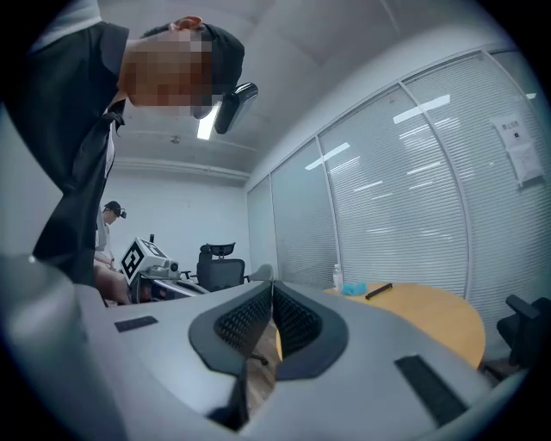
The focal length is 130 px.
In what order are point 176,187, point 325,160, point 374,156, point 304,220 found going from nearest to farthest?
1. point 374,156
2. point 325,160
3. point 304,220
4. point 176,187

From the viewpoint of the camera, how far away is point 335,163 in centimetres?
125.1

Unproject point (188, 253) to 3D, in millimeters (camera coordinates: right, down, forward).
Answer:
(-1846, 769, 2427)

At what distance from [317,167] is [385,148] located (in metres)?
0.767

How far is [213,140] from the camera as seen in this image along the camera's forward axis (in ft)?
6.746

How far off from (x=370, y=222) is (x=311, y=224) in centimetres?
69.2

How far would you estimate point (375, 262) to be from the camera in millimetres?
900

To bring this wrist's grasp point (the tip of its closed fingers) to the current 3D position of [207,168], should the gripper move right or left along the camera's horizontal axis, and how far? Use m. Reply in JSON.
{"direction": "left", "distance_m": 1.382}

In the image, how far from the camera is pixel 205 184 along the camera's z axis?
2906 mm

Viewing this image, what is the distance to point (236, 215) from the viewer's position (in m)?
3.085

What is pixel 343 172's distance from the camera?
1.176 metres

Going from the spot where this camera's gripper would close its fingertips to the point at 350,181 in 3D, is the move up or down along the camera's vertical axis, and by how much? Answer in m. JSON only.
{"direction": "up", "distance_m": 0.401}

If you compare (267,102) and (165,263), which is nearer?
(165,263)

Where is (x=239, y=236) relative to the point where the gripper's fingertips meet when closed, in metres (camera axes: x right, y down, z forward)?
(-0.819, 0.392, 2.896)

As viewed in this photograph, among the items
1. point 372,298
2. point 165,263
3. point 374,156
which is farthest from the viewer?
point 374,156

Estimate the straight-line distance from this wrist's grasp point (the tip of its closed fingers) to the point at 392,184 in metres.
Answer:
1.210

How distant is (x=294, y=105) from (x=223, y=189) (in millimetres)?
2390

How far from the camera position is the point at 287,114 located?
6.231ft

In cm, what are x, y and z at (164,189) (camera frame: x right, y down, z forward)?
(-252.0, -65.8, 242.9)

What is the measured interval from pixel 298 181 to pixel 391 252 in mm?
1347

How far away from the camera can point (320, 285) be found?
1377mm

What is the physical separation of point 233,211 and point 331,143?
8.288 ft

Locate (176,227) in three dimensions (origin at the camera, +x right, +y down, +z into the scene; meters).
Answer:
(-2.133, 0.220, 2.418)

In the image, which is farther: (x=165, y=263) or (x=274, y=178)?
(x=274, y=178)

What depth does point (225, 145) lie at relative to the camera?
2.694m

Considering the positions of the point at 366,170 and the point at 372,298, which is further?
the point at 366,170

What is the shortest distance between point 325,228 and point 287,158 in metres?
1.211
